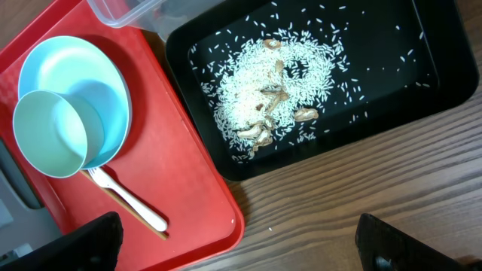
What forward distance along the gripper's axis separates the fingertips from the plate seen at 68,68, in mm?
281mm
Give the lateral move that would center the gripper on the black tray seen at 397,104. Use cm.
Right: 17.5cm
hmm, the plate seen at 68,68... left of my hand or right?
Left
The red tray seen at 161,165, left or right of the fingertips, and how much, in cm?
Left: 11.2cm
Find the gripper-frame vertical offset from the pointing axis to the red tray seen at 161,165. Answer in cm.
Down: 11.5cm
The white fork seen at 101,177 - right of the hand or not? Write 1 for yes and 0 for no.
0
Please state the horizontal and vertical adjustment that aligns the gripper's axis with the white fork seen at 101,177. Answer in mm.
Left: 208mm / down: 139mm
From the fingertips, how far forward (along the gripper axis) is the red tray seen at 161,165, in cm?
22.7cm
